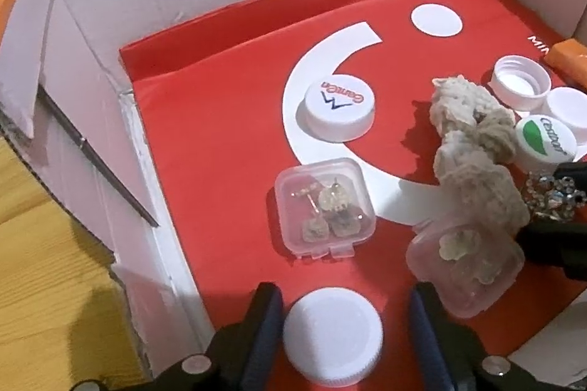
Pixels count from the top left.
Q1. What does the plain white bottle cap near 333,344 measure across? Give it in centimetres. Answer in JSON.
A1. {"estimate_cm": 3.1}

Q2. Find a logo cap. Give the pixel, then the depth in centimetres. Answer in JSON.
A2. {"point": [338, 109], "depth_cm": 15.8}

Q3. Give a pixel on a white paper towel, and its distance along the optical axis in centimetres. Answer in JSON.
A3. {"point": null, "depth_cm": null}

